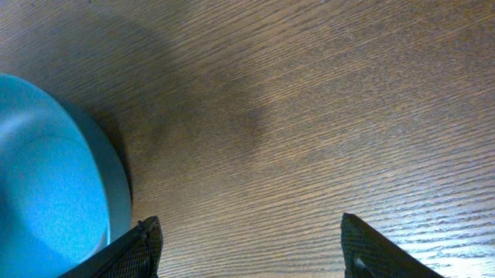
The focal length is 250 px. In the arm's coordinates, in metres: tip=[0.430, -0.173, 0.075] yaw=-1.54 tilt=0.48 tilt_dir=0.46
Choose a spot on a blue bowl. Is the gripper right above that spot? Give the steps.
Blue bowl: pixel (66, 196)
Where the gripper would land: (271, 189)
Offset right in the image ≈ -0.179 m
Offset up in the image ≈ -0.016 m
Image right, in the arm's axes = (cos(yaw), sin(yaw)) = (cos(-1.54), sin(-1.54)) = (0.031, -1.000)
Image up, in the arm's axes = (-sin(yaw), cos(yaw)) = (1.000, 0.031)
Move = offset right · image right + offset up · image up = -0.179 · (0.031, -1.000) + (-0.016) · (1.000, 0.031) = (-0.022, 0.179) m
New position = tip + move = (0.430, -0.173) + (-0.022, 0.179) = (0.408, 0.006) m
Distance to move = √((-0.022)² + 0.179²) = 0.180 m
Lined up (within 0.02 m)? 0.180 ≥ 0.02, so no
